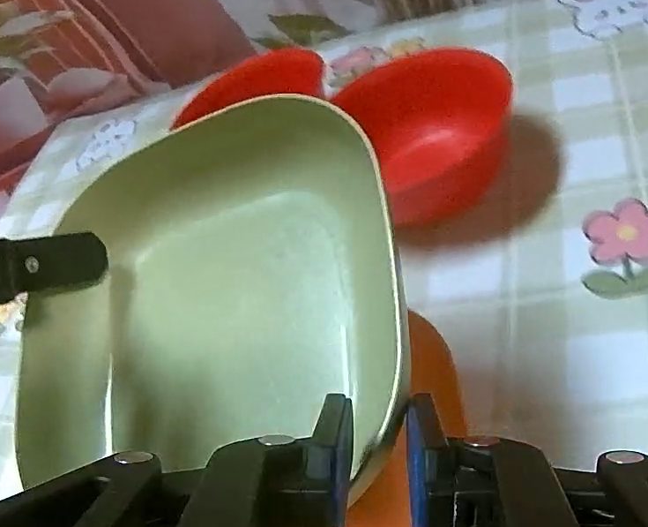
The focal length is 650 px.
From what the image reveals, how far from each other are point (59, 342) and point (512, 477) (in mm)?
165

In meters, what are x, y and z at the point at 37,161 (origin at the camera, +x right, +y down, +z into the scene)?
(-0.324, -0.113, 0.687)

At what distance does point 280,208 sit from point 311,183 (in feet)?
0.04

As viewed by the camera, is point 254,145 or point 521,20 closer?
point 254,145

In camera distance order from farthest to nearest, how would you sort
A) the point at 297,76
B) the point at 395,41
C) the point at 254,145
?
the point at 395,41 → the point at 297,76 → the point at 254,145

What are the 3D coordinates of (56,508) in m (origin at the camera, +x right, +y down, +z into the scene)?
(-0.035, 0.032, 0.077)

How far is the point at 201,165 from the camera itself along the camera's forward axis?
21.0 centimetres

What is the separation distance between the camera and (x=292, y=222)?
198 mm

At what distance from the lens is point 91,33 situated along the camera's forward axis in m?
0.63

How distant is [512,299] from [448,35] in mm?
262

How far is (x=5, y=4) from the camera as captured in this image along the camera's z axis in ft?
1.95

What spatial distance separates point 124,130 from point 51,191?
9.4 cm

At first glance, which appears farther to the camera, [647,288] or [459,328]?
[459,328]

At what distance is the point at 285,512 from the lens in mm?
92

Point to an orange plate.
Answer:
(435, 372)

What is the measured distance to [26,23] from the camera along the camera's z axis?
614 millimetres

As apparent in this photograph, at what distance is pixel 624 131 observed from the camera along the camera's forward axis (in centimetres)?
32.9

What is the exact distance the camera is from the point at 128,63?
669 mm
